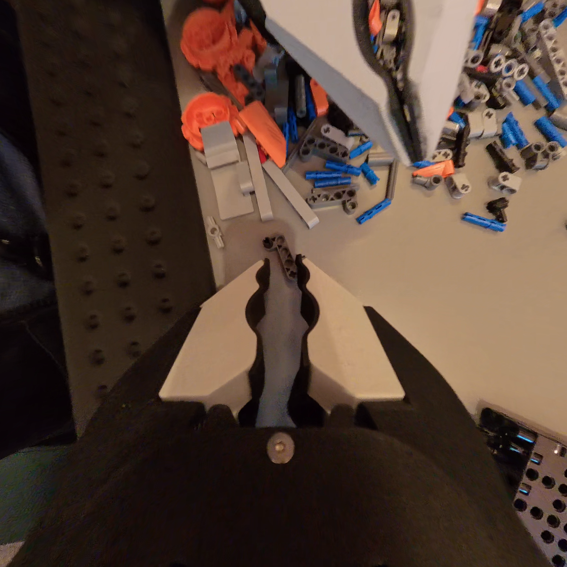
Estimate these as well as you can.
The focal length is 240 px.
<question>Tell me the distance between the surface at (x=362, y=71) and the surface at (x=55, y=283). (in inches)</question>
<answer>7.7</answer>
<question>Need to know the nearer one: the surface at (x=362, y=71) or the surface at (x=91, y=267).</question>
<answer>surface at (x=362, y=71)</answer>
<question>Depth of the surface at (x=162, y=77) from the viewer? (in inches)</question>
<answer>6.4</answer>
<question>Looking at this photo, what's the depth of the surface at (x=9, y=506)? (in inches)</question>
<answer>9.6</answer>
<question>Need depth of the surface at (x=480, y=173) from the camera. (in inches)</question>
<answer>6.1</answer>
<question>Guess how far the surface at (x=55, y=283) is from the lens. (in inches)</question>
<answer>6.0</answer>
<question>the depth at the surface at (x=288, y=81)? (in inches)</question>
<answer>6.5</answer>
